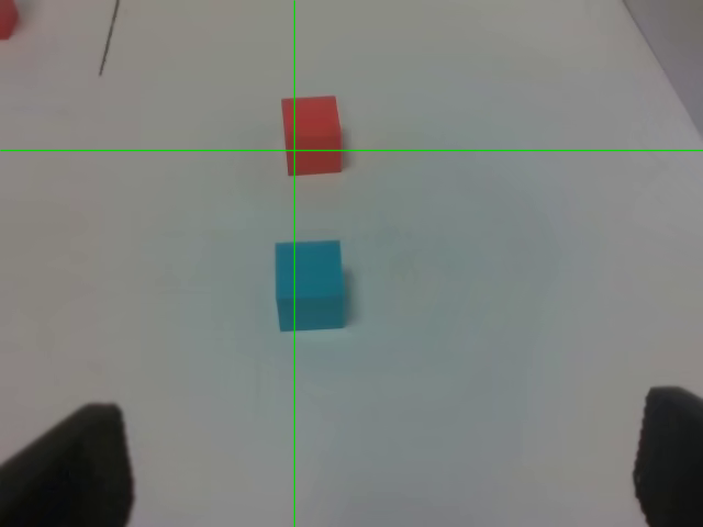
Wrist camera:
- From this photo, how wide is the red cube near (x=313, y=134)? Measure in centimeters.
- 4.1 centimetres
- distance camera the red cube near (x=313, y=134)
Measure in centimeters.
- 48.3 centimetres
